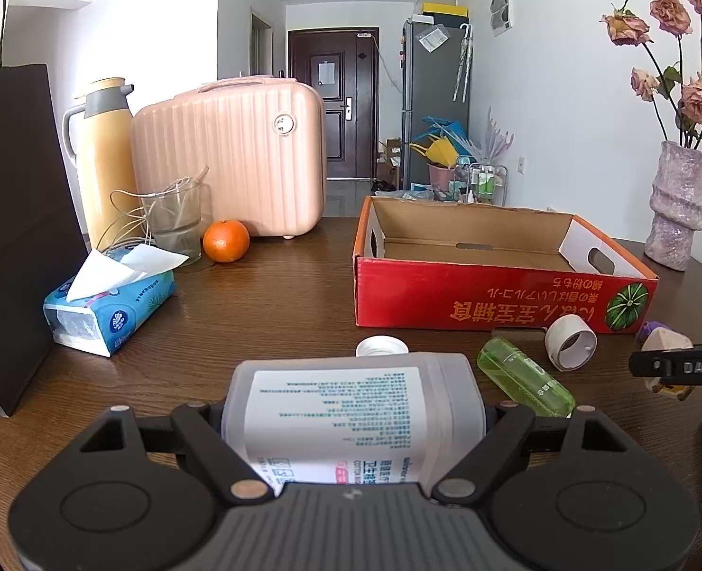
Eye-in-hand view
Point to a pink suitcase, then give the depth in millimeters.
(233, 158), 463 mm
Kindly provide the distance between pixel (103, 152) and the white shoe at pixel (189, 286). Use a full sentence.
I can't answer that: there isn't a white shoe in the photo.
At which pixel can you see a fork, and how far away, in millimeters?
I don't see a fork.
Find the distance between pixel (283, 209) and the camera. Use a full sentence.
The depth of pixel (283, 209) is 503 mm.
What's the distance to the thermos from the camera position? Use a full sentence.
The thermos has a depth from the camera of 460 mm.
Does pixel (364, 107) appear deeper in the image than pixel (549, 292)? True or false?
True
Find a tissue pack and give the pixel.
(110, 301)
